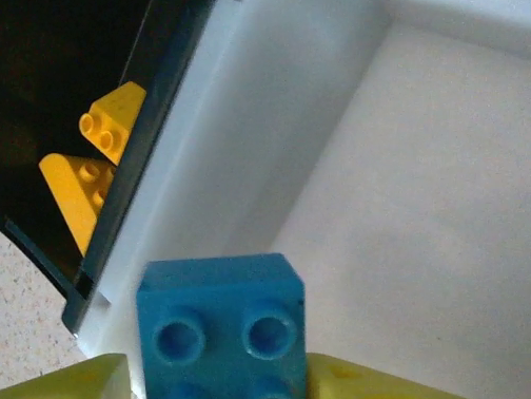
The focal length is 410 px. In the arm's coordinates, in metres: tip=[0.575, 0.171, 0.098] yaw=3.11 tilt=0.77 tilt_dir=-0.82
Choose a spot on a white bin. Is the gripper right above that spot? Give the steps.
White bin: pixel (268, 111)
Going straight down, the gripper lands at: (212, 374)
Offset right in the image ~ 0.000 m
Offset up in the image ~ 0.069 m
Image right, in the arm's axes = (cos(yaw), sin(yaw)) = (cos(3.11), sin(3.11)) = (-1.000, 0.032)
Image up, in the arm's axes = (-sin(yaw), cos(yaw)) = (-0.032, -1.000)
Move = offset right * image right + offset up * image up = 0.000 * (-1.000, 0.032) + 0.069 * (-0.032, -1.000) = (-0.002, -0.069) m
Target = tip + move = (0.575, 0.171) + (-0.002, -0.069) = (0.573, 0.102) m
Distance to move = sqrt((-0.002)**2 + (-0.069)**2) = 0.069 m
Lined up (within 0.02 m)? 0.069 >= 0.02, so no
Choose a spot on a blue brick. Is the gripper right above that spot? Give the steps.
Blue brick: pixel (220, 355)
Going straight down, the gripper lands at: (212, 374)
Offset right in the image ~ 0.011 m
Offset up in the image ~ 0.008 m
Image right, in the arm's axes = (cos(yaw), sin(yaw)) = (cos(3.11), sin(3.11)) = (-1.000, 0.032)
Image up, in the arm's axes = (-sin(yaw), cos(yaw)) = (-0.032, -1.000)
Move = offset right * image right + offset up * image up = 0.011 * (-1.000, 0.032) + 0.008 * (-0.032, -1.000) = (-0.011, -0.008) m
Target = tip + move = (0.575, 0.171) + (-0.011, -0.008) = (0.564, 0.163) m
Distance to move = sqrt((-0.011)**2 + (-0.008)**2) = 0.014 m
Lined up (within 0.02 m)? 0.014 < 0.02, so yes
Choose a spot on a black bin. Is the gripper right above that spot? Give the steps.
Black bin: pixel (26, 58)
Going straight down, the gripper lands at: (212, 374)
Offset right in the image ~ -0.119 m
Offset up in the image ~ 0.115 m
Image right, in the arm's axes = (cos(yaw), sin(yaw)) = (cos(3.11), sin(3.11)) = (-1.000, 0.032)
Image up, in the arm's axes = (-sin(yaw), cos(yaw)) = (-0.032, -1.000)
Move = offset right * image right + offset up * image up = -0.119 * (-1.000, 0.032) + 0.115 * (-0.032, -1.000) = (0.115, -0.119) m
Target = tip + move = (0.575, 0.171) + (0.115, -0.119) = (0.690, 0.052) m
Distance to move = sqrt(0.115**2 + (-0.119)**2) = 0.165 m
Lined up (within 0.02 m)? 0.165 >= 0.02, so no
